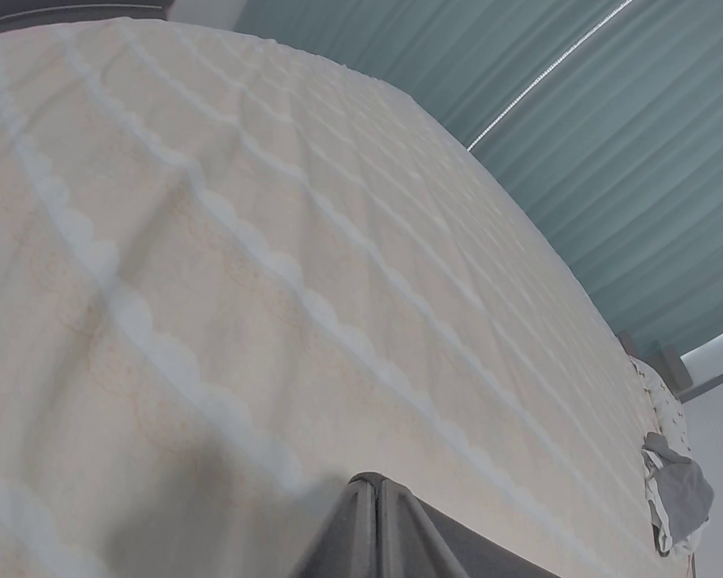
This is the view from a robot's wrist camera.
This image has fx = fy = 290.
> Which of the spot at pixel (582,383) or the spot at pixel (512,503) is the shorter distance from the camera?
the spot at pixel (512,503)
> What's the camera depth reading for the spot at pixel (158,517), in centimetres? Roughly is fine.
7 centimeters
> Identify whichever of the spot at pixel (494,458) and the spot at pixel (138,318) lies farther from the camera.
the spot at pixel (494,458)
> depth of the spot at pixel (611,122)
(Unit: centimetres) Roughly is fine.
99 centimeters
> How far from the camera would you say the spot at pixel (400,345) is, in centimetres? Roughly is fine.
18 centimeters
